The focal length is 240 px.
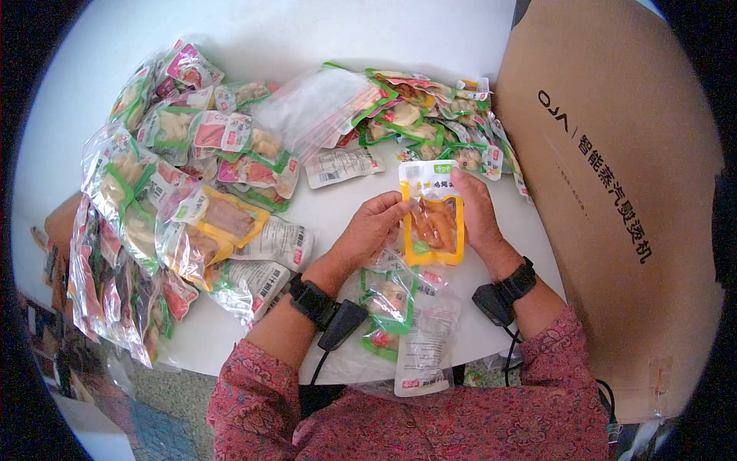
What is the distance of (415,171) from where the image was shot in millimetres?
303

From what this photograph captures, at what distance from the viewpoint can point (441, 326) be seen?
29.0 centimetres

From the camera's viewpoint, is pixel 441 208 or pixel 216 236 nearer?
pixel 216 236

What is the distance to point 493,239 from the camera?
11.09 inches

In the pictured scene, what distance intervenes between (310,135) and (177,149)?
0.253m

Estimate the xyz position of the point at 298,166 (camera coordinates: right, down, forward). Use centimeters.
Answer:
(-12.7, -11.0, 38.6)

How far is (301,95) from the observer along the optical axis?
1.194 ft

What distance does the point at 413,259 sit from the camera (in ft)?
1.060

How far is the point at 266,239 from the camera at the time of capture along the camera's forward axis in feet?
0.932

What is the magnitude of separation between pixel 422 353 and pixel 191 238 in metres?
0.323

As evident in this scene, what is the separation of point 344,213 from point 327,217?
3.0cm

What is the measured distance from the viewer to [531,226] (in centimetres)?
40.1

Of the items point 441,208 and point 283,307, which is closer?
point 283,307

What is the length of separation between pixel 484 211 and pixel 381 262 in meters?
0.157

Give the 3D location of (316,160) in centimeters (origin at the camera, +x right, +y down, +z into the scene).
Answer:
(-10.2, -12.9, 41.5)

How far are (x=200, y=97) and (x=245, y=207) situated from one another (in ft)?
0.849

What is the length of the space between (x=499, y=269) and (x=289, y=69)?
55.4cm

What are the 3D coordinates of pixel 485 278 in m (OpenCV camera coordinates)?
(0.170, 0.071, 0.320)

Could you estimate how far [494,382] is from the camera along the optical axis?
85.5 cm

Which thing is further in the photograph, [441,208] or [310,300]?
[441,208]

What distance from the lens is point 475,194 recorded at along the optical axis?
0.273 meters
